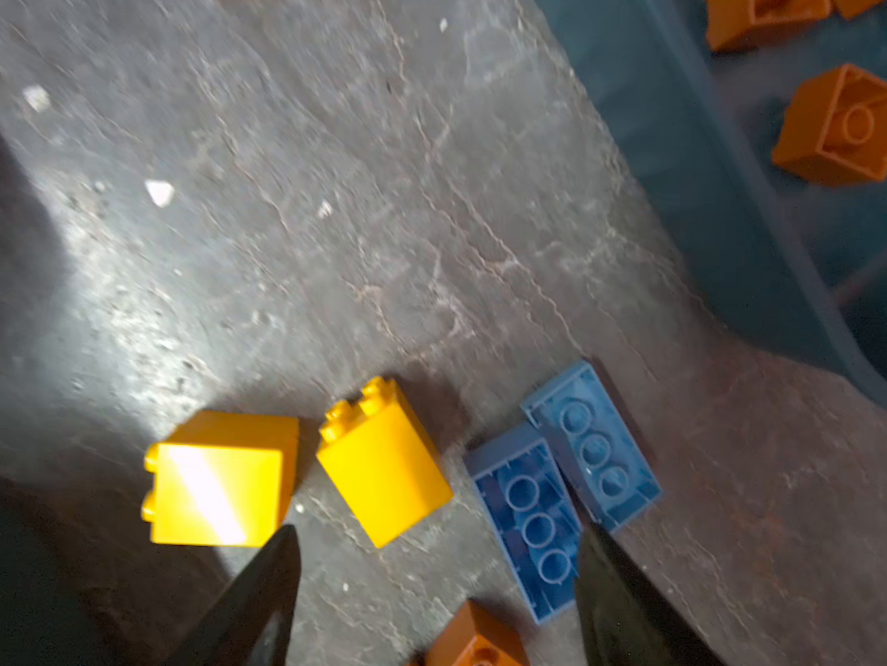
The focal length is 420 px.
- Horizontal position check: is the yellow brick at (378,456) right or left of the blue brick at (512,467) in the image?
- Left.
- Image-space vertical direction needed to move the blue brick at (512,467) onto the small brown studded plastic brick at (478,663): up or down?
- Down.
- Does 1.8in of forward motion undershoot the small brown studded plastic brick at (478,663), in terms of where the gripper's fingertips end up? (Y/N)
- N.
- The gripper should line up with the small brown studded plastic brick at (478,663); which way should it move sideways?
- Right.
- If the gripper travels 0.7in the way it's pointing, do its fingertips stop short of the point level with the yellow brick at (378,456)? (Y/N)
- Y.
